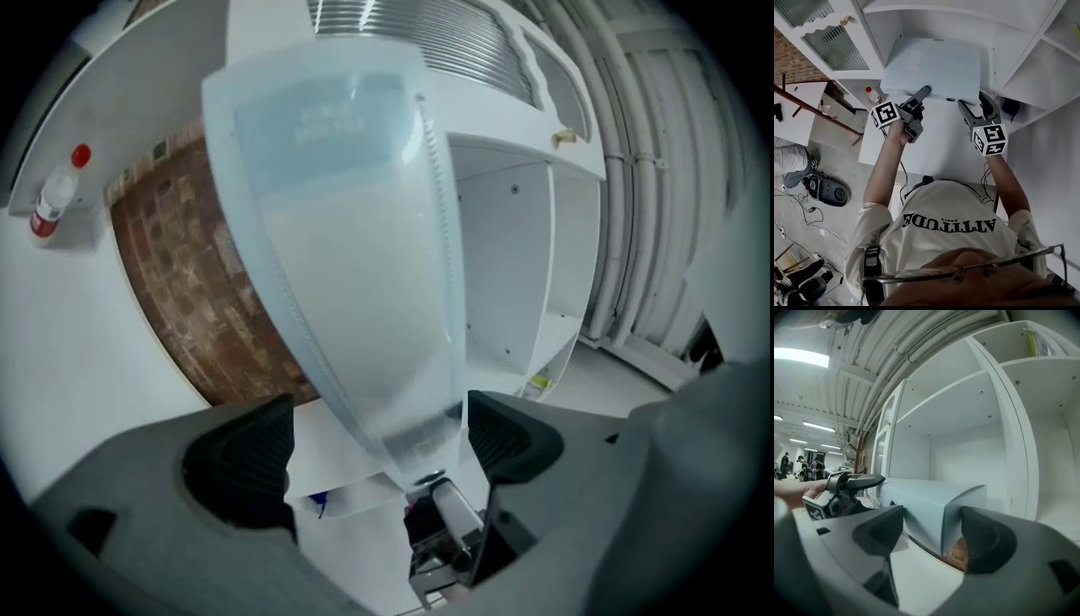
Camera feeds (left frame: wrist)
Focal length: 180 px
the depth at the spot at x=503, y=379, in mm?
about 328 mm
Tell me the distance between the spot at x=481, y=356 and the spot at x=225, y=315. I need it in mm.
about 628 mm
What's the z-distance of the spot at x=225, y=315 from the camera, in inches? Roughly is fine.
about 14 in
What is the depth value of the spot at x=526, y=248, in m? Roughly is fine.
about 0.23 m
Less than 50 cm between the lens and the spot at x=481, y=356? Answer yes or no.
yes
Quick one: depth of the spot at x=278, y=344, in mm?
about 431 mm
